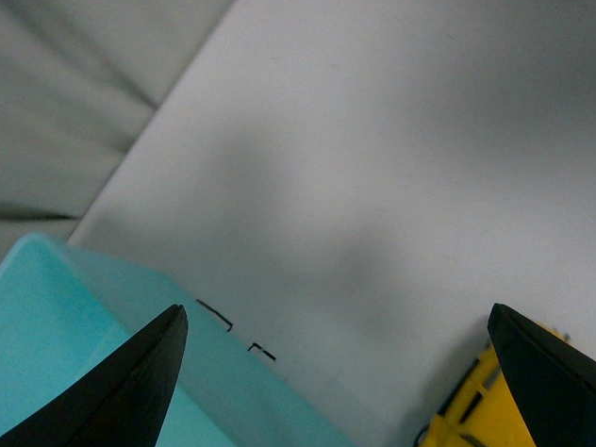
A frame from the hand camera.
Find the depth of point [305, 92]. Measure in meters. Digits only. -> 0.292
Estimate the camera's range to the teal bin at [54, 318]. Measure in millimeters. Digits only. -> 228
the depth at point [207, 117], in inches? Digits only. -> 12.3
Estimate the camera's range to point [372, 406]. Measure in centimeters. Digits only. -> 22.9
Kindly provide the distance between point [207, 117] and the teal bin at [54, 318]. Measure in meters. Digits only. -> 0.184
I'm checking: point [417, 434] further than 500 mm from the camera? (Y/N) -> N
